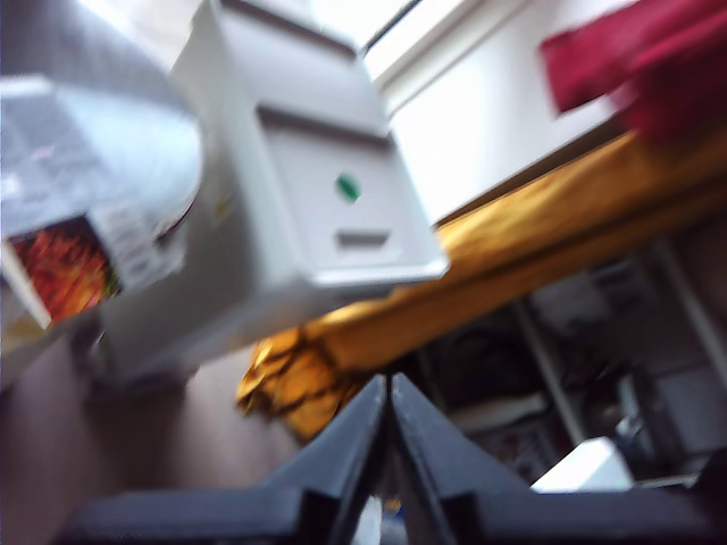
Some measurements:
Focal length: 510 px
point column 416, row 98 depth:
42in
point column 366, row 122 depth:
26in
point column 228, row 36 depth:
21in
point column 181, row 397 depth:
42in
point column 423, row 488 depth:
3in
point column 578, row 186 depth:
30in
